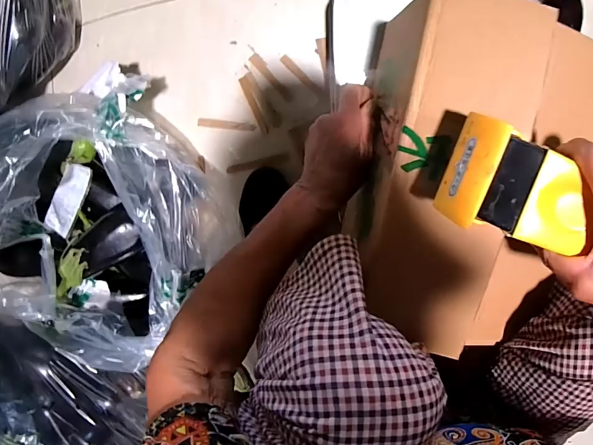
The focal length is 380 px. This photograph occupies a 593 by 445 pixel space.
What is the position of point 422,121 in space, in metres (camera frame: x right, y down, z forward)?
(0.086, -0.070, 0.248)

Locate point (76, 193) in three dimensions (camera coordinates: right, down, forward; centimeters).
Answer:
(-34.3, -3.7, 51.9)

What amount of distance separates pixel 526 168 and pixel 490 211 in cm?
3.4

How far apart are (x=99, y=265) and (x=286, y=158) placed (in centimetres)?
32.6

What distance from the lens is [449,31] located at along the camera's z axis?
22.1cm

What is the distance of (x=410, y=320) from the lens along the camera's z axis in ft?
0.960

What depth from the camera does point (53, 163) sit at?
0.491 metres

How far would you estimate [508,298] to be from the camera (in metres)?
0.296

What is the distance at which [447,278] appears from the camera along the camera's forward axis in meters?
0.272

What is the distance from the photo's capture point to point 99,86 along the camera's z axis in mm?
444

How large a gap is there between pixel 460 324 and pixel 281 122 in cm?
39.0

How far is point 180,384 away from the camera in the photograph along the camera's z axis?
0.918ft

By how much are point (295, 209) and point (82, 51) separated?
48.2 centimetres

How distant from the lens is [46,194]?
1.767 feet

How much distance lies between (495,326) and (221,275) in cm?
25.4

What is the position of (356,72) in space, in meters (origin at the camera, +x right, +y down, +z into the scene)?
(0.069, -0.183, 0.437)

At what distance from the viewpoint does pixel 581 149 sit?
0.561 ft
